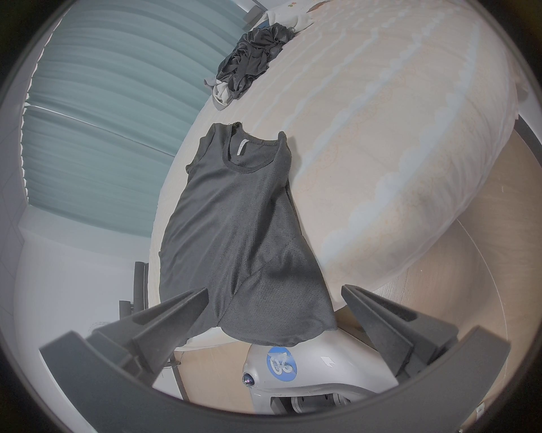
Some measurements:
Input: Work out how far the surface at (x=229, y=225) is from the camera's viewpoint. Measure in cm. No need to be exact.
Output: Roughly 20 cm from the viewpoint.
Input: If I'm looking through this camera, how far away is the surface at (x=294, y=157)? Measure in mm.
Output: Roughly 153 mm from the viewpoint.
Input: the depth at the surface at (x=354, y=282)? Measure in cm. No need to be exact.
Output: It's 10 cm away.
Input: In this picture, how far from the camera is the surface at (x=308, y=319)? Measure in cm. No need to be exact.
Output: It's about 11 cm away.
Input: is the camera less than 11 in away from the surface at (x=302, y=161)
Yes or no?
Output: Yes
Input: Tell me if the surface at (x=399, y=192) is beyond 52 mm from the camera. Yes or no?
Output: Yes
